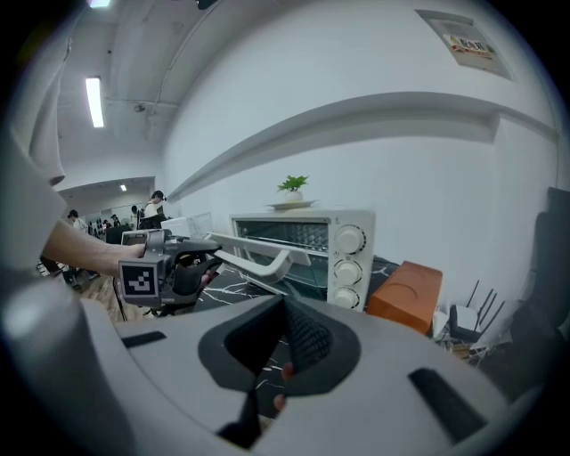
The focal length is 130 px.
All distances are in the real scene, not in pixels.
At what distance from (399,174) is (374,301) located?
2.077 feet

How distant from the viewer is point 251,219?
1.210ft

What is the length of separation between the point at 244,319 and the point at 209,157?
146.4cm

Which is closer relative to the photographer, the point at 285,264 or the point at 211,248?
the point at 285,264

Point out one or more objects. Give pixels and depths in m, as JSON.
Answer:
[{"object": "oven", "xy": [343, 240], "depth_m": 0.211}]

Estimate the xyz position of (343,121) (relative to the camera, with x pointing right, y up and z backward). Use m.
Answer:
(0.319, 0.601, -0.604)

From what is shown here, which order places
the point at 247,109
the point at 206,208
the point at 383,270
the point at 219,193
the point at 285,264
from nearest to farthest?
the point at 285,264 → the point at 383,270 → the point at 247,109 → the point at 219,193 → the point at 206,208

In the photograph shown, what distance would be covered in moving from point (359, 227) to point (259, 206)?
0.957 metres

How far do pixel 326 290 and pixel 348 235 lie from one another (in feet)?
0.490

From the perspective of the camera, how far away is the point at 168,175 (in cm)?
211.9

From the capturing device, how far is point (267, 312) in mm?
84

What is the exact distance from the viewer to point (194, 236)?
104.3 centimetres

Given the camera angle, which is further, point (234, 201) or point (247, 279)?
point (234, 201)

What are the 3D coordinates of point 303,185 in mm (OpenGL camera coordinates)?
(106, 273, -831)

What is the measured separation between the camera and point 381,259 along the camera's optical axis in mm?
510

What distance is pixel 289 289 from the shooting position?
347 mm

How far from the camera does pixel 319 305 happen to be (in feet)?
0.291

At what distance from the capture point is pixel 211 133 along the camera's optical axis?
1.034 m
